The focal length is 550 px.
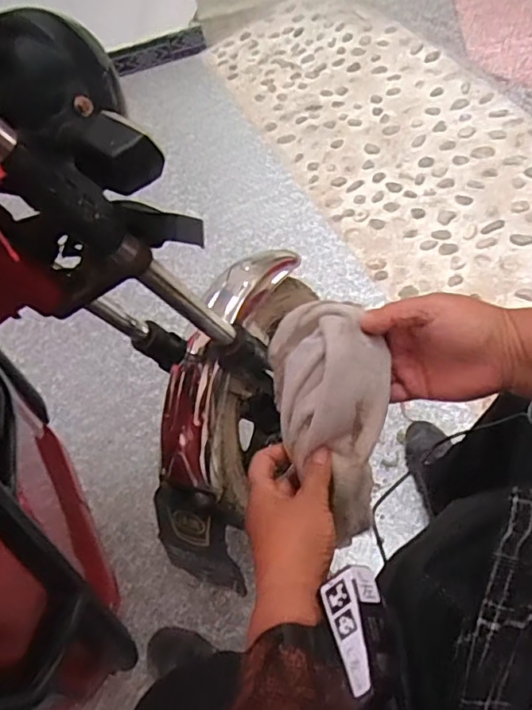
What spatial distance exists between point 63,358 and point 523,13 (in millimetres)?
1919

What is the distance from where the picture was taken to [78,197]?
0.506 meters

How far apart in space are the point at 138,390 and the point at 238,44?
1.732 m

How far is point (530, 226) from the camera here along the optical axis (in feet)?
4.513

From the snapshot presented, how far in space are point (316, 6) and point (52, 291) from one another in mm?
2227

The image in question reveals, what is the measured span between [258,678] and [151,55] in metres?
2.493

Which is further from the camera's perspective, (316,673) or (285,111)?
(285,111)

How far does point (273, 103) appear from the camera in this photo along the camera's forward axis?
2.032 meters

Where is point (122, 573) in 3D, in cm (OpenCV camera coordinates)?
(-26.9, 41.1, 105.5)

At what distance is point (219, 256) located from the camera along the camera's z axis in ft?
5.117

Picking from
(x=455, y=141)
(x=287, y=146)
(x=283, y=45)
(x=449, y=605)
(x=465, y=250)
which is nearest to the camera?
(x=449, y=605)

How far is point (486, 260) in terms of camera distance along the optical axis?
1354mm

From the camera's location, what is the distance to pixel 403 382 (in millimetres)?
464

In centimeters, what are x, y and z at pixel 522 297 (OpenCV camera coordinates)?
(59.5, -13.4, 127.0)

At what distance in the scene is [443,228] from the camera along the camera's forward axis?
4.769 ft

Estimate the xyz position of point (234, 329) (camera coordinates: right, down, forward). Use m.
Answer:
(-0.041, -0.033, 0.735)

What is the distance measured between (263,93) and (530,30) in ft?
3.110

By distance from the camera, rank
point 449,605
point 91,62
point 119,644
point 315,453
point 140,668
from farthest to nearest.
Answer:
point 140,668 > point 119,644 > point 91,62 > point 315,453 > point 449,605

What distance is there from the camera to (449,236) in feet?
4.688

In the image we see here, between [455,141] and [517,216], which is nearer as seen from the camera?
[517,216]

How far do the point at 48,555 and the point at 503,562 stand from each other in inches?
18.53

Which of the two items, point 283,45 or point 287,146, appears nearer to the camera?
point 287,146

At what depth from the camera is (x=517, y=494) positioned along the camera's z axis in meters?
0.304
